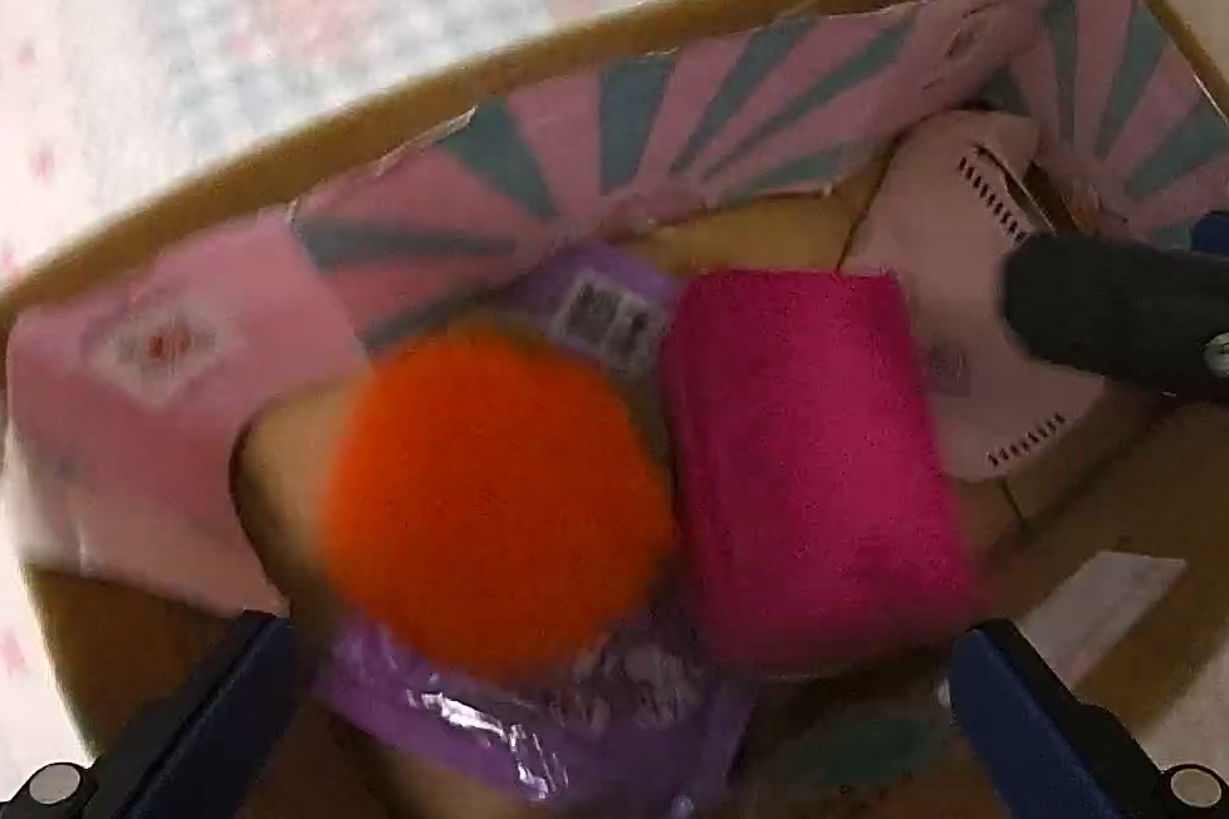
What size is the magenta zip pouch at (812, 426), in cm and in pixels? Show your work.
Actual size ≈ 9.2 cm
Opposite edges: (794, 270), (840, 660)
Size in pixels = √((840 − 794)² + (660 − 270)²) = 393 px
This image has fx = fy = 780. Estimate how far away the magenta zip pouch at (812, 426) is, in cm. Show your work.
Depth = focal length × actual size ÷ size in pixels = 780 × 9.2 ÷ 393 = 18.3 cm
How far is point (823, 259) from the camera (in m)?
0.220
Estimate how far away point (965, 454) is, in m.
0.209
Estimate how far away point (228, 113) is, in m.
0.192
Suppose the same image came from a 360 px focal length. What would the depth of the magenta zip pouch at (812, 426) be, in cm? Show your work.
Depth = focal length × actual size ÷ size in pixels = 360 × 9.2 ÷ 393 = 8.4 cm
